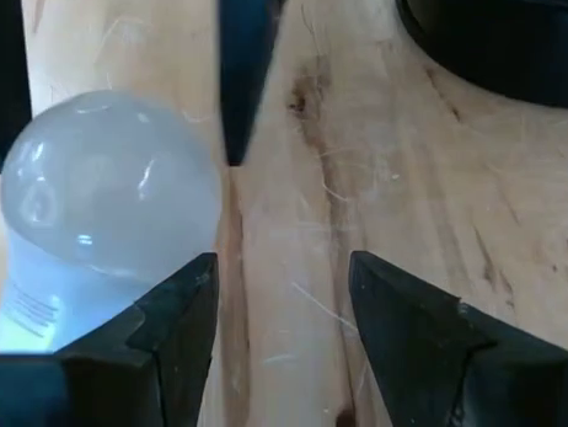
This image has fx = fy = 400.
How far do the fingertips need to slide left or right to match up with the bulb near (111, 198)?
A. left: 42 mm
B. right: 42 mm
A
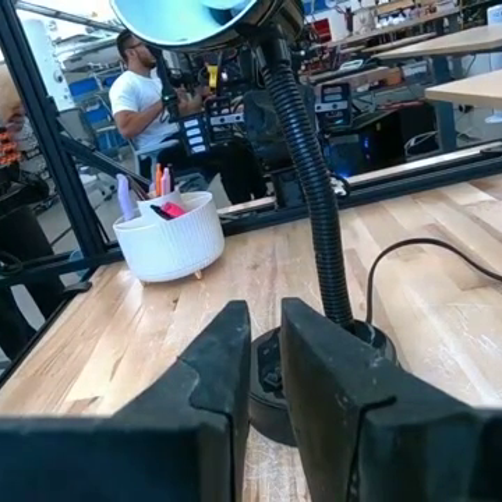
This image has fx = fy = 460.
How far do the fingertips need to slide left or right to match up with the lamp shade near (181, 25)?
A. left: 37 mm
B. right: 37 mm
A
